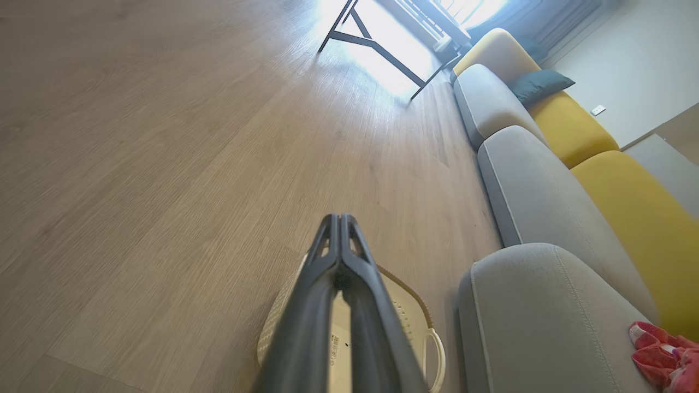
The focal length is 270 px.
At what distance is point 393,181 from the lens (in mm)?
1027

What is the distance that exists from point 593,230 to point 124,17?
5.682ft

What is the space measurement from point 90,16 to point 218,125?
44.4cm

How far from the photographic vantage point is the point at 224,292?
48.2cm

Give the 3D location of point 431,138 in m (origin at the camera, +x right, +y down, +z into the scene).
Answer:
(0.479, -0.286, 1.515)

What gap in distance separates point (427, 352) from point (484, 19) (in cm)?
358.3

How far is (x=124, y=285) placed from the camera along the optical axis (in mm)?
407

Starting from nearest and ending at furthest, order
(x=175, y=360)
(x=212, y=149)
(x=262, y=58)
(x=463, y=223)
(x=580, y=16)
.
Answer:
1. (x=175, y=360)
2. (x=212, y=149)
3. (x=262, y=58)
4. (x=463, y=223)
5. (x=580, y=16)

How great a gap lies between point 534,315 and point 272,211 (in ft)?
2.06

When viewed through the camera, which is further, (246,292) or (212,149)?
(212,149)

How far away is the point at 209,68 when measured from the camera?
806mm

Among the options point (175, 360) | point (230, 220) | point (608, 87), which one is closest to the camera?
point (175, 360)

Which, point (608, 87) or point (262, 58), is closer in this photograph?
point (262, 58)

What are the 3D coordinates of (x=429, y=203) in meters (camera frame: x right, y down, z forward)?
(0.336, 0.060, 1.085)

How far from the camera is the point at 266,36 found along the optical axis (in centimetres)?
111.8

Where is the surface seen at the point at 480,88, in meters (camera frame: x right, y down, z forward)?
(1.059, -0.791, 2.087)

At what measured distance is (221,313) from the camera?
1.513 ft

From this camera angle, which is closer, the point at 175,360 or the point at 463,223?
the point at 175,360

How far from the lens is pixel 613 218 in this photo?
4.359 ft

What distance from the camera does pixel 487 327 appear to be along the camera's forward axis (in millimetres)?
630

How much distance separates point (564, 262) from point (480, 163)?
3.796 ft

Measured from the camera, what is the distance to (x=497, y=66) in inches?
96.93

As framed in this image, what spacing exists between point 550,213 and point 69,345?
4.713 ft
